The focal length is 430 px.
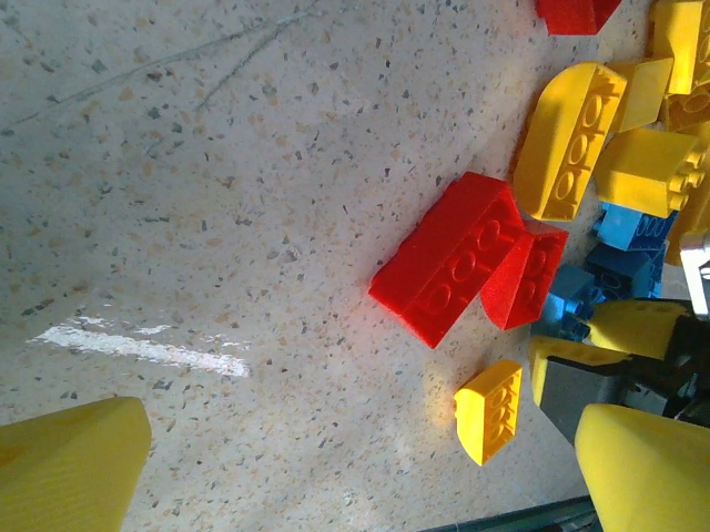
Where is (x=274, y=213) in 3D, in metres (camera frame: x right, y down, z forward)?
(-0.025, -0.016, 0.133)

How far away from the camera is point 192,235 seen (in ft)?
0.395

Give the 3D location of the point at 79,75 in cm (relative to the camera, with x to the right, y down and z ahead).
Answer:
(-5.9, -4.1, 9.2)

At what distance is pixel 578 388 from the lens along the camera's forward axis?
218mm

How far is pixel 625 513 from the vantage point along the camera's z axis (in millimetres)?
77

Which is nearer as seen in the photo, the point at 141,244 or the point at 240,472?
the point at 141,244

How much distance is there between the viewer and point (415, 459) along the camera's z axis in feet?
0.827

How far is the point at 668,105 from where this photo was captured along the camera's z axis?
9.79 inches

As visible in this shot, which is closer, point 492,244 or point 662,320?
point 492,244

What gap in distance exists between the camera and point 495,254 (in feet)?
0.574

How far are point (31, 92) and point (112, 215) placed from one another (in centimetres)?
3.0

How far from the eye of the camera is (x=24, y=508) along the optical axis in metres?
0.062

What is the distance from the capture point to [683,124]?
0.259 meters

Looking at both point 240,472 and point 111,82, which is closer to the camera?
point 111,82

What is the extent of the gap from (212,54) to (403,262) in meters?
0.094

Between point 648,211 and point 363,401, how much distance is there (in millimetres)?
190

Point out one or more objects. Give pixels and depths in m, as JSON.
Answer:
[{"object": "red lego", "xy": [455, 261], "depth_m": 0.162}, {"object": "small yellow lego", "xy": [487, 412], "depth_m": 0.231}]

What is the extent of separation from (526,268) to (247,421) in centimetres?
13.6
